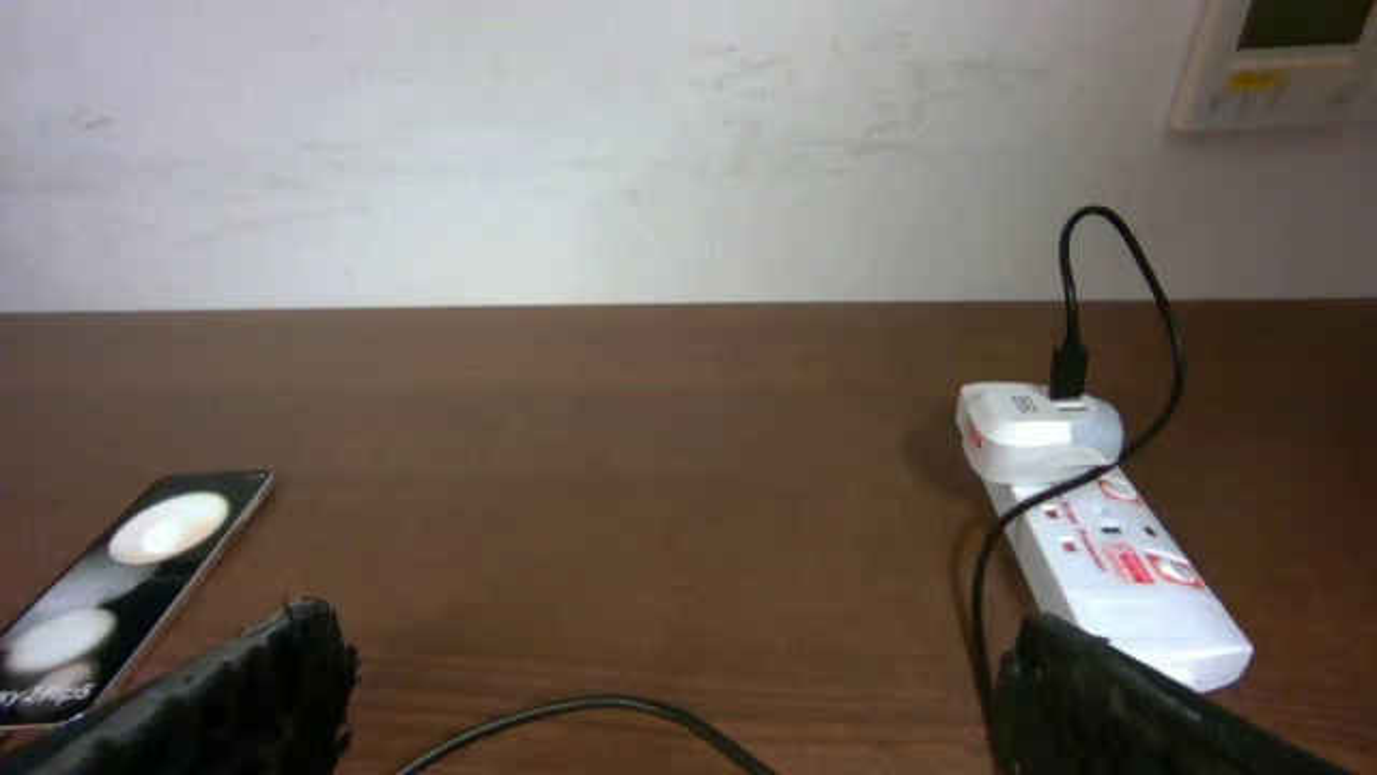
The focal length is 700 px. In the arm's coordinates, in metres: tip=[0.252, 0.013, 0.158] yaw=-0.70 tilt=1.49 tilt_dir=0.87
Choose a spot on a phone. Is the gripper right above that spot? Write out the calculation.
Phone: at (74, 642)
Where the gripper would land: below the picture
Offset right in the picture: about -0.281 m
Offset up in the picture: about 0.146 m
Picture right, in the arm's axes = (cos(yaw), sin(yaw)) = (cos(-0.70), sin(-0.70)) = (0.765, -0.644)
Picture up, in the arm's axes = (-sin(yaw), cos(yaw)) = (0.644, 0.765)
Move = offset right * picture right + offset up * picture up = -0.281 * (0.765, -0.644) + 0.146 * (0.644, 0.765) = (-0.121, 0.293) m
Goal = tip + move = (0.252, 0.013) + (-0.121, 0.293) = (0.131, 0.306) m
Distance to move = sqrt((-0.121)^2 + 0.293^2) = 0.317 m
Lined up (within 0.02 m)? 0.317 >= 0.02, so no
